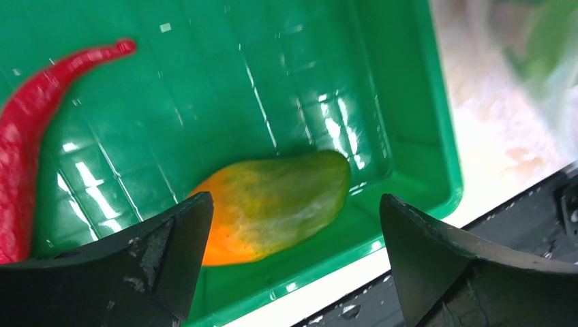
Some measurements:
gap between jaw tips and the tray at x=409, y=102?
113 millimeters
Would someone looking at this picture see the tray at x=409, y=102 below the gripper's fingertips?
no
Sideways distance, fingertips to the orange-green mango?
13 millimeters to the left
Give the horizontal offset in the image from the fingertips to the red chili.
147 millimeters to the left
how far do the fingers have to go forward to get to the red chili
38 millimeters
